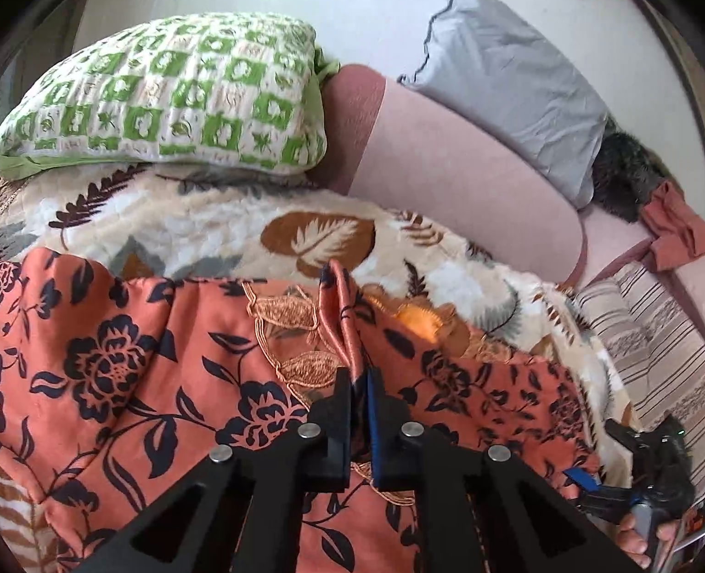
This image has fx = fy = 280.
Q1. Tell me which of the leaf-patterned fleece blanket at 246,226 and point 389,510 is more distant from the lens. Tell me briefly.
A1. Farther: the leaf-patterned fleece blanket at 246,226

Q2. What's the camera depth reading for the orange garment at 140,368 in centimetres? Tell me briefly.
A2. Close to 13.0 cm.

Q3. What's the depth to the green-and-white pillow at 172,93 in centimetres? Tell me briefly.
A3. 19.9 cm or so.

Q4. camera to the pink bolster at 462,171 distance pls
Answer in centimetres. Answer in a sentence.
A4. It's about 44.8 cm away.

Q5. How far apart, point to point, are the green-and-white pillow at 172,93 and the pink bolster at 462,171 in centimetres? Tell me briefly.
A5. ~45.8 cm

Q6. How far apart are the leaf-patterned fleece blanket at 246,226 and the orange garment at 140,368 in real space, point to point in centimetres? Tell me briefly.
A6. Best guess: 17.9 cm.

